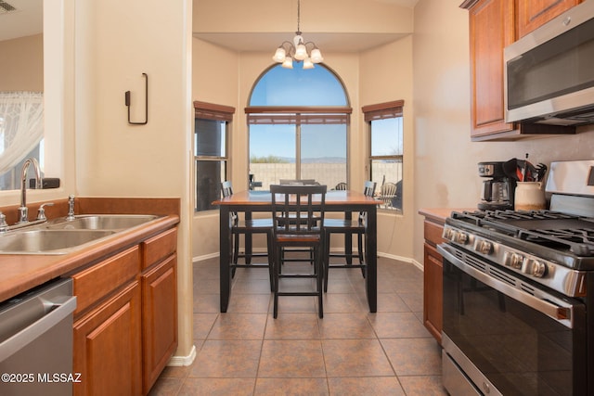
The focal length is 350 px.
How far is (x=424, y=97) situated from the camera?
161 inches

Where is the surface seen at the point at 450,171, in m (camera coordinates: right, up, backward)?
(1.51, 0.26, -3.45)

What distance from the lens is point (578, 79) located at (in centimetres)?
135

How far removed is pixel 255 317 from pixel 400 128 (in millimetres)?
3164

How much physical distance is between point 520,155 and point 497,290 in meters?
1.31

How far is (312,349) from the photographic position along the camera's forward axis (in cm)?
229

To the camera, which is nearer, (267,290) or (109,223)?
(109,223)

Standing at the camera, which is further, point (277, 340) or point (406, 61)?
point (406, 61)

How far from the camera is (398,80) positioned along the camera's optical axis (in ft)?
15.1

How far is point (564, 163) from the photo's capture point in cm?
174

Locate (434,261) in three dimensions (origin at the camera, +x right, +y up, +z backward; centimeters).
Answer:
(84, -38, -213)

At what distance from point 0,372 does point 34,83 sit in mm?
3380

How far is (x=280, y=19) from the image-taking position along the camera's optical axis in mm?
4461

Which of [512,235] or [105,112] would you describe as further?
[105,112]

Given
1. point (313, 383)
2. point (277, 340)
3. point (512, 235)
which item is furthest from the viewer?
point (277, 340)

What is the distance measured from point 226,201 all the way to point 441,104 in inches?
95.9

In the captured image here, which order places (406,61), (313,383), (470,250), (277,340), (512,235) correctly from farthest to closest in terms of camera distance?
(406,61) > (277,340) > (313,383) > (470,250) > (512,235)

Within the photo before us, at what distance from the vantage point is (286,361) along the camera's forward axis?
2.15 m

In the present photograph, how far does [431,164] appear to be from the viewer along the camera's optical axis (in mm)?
3949

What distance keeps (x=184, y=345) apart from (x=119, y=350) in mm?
808

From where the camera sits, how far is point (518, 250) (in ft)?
3.95

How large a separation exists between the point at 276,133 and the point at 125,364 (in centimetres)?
424

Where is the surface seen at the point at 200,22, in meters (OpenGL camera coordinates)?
(-1.21, 2.21, -4.41)
